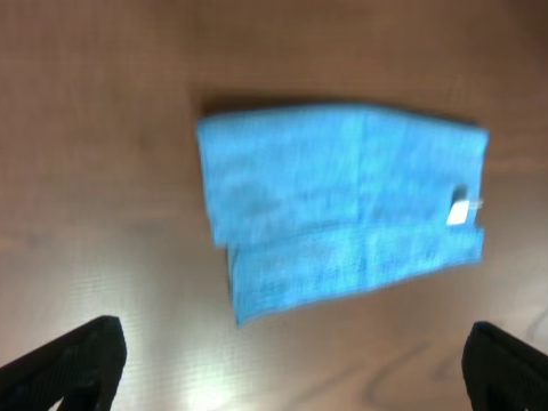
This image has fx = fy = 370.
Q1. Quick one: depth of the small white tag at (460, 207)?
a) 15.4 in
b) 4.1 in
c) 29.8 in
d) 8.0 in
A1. a) 15.4 in

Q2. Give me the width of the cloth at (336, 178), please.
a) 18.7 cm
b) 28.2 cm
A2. a) 18.7 cm

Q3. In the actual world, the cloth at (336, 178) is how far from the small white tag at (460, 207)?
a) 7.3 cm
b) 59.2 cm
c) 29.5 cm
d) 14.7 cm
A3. d) 14.7 cm

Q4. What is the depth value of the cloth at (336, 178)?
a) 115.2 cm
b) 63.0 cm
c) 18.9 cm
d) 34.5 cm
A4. d) 34.5 cm

